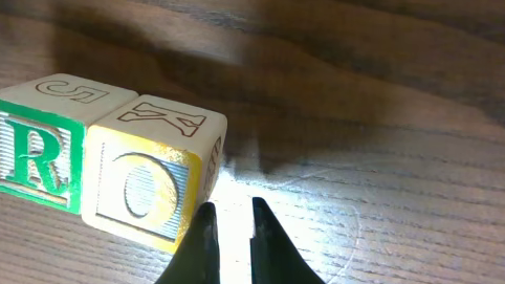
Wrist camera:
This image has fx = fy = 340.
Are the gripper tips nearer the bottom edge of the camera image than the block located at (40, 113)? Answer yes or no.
yes
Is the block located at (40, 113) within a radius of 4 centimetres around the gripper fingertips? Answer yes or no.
no
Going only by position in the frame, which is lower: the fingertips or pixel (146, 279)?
pixel (146, 279)
